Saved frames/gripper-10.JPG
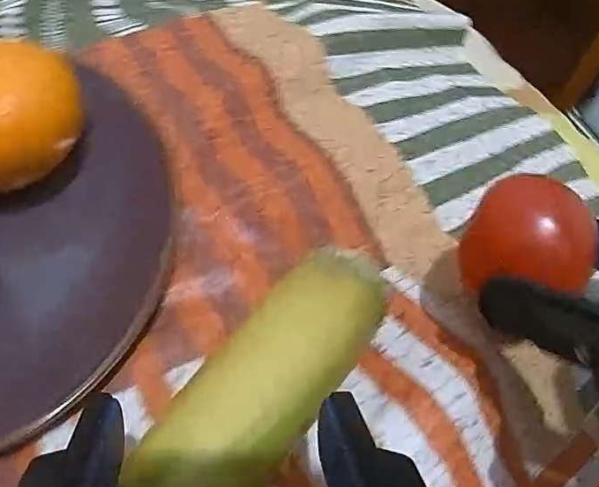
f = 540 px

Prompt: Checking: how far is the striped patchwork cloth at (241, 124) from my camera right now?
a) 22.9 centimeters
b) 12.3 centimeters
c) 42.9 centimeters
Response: a

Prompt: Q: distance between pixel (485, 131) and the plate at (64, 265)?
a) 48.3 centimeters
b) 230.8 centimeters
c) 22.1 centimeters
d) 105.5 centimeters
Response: c

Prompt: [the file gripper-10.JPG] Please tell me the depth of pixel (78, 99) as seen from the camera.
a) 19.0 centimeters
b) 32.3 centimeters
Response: a

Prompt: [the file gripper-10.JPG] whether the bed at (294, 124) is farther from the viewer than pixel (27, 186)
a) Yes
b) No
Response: a

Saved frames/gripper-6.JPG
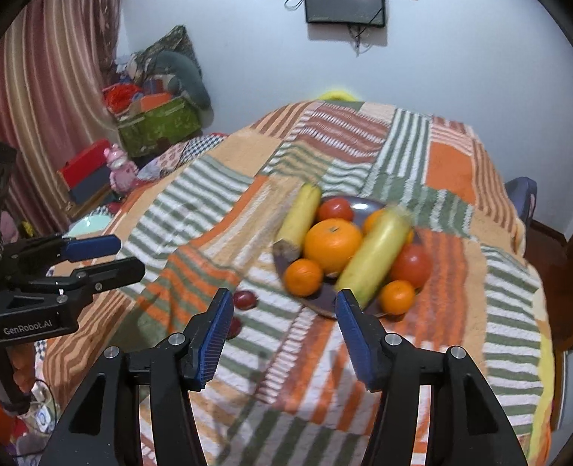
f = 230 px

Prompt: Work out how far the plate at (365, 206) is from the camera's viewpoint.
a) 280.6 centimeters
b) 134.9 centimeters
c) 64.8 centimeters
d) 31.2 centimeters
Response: d

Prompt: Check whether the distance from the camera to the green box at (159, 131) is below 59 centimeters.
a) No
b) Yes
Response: a

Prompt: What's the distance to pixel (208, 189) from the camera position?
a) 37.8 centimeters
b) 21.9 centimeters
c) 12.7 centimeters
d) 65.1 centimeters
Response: a

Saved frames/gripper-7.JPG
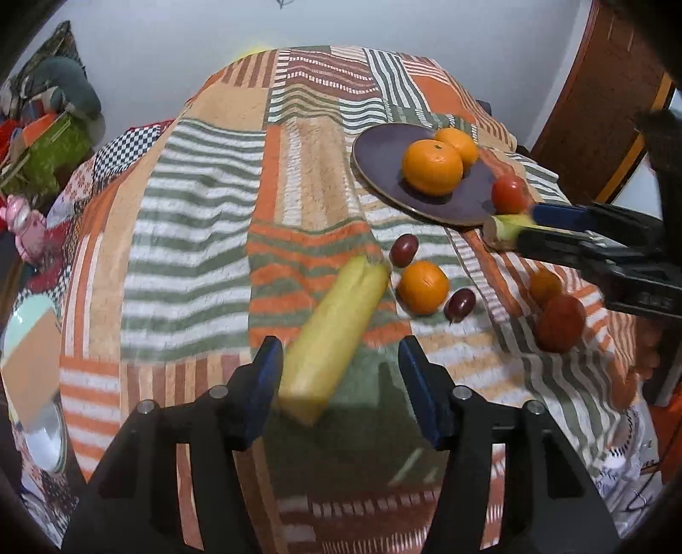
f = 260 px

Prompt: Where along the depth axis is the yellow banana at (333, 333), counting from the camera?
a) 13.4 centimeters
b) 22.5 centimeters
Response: a

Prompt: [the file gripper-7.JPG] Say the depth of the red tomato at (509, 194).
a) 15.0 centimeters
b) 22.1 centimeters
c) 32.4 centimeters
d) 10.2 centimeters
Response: b

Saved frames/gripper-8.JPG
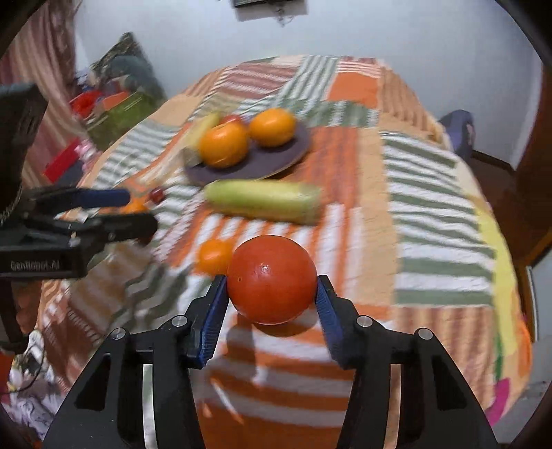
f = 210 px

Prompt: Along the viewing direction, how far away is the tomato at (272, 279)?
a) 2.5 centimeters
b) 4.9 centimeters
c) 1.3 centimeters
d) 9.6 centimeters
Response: d

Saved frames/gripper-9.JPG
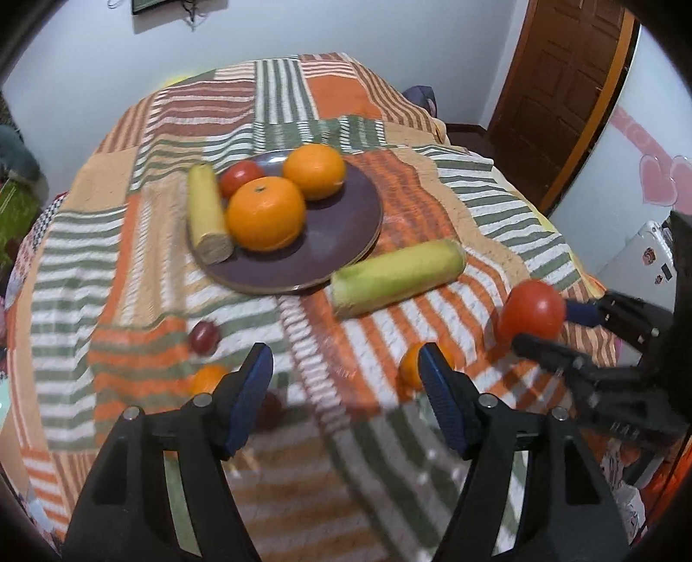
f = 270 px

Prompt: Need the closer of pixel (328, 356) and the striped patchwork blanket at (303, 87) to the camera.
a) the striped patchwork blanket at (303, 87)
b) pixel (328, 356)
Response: b

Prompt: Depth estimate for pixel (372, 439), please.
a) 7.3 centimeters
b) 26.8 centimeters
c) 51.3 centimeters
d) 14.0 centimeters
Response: d

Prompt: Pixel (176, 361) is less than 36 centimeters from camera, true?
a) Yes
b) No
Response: a

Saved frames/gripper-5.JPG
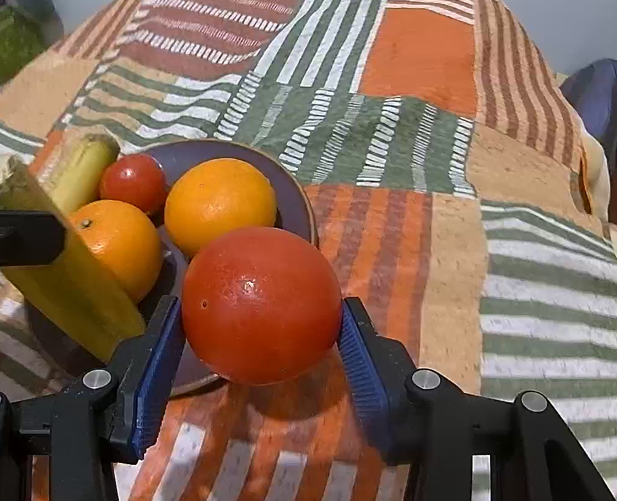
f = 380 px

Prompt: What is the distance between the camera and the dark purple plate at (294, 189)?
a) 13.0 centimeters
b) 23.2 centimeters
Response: b

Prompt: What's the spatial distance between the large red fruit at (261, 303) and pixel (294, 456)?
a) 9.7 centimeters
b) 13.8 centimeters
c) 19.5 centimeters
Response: a

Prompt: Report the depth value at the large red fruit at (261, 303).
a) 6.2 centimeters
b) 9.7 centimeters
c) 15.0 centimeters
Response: b

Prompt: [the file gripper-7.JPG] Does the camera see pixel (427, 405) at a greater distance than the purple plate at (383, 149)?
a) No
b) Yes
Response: a

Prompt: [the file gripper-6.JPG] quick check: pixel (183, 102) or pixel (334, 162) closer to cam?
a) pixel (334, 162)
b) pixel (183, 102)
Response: a

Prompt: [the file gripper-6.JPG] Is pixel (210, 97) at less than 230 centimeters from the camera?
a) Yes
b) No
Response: a

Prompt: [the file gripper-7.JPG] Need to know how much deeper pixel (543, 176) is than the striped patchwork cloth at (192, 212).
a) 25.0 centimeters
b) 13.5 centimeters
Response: b

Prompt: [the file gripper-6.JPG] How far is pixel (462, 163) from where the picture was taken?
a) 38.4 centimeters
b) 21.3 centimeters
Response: a

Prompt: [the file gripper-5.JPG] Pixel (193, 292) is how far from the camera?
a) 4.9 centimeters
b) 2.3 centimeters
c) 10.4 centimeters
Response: c

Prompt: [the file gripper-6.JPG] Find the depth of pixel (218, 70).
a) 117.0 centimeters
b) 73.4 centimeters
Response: a

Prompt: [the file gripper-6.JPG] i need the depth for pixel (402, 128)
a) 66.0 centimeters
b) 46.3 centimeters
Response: b

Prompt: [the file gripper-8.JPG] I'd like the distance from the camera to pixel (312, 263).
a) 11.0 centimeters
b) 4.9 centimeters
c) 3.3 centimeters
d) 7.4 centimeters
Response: a

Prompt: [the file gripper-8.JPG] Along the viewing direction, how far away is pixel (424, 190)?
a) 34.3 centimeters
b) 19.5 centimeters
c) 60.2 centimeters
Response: b

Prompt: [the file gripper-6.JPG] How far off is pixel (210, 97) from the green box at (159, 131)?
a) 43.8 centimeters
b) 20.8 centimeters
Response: a

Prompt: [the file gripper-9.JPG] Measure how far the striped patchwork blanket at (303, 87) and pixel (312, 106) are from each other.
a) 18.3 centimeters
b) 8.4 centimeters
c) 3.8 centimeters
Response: b

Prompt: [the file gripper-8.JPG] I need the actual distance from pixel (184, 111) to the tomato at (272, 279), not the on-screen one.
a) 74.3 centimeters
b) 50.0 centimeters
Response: b

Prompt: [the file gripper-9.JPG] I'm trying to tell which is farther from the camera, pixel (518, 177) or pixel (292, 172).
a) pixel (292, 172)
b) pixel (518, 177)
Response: b

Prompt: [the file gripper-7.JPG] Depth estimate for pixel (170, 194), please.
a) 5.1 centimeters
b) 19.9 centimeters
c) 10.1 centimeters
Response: b

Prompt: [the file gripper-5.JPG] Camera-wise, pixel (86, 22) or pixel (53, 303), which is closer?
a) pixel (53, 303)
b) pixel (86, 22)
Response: a

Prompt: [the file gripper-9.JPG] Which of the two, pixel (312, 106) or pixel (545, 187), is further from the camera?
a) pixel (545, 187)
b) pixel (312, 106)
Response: a

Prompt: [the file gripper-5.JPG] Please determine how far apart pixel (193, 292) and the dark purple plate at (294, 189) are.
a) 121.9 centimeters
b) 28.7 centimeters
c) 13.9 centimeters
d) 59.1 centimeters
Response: c

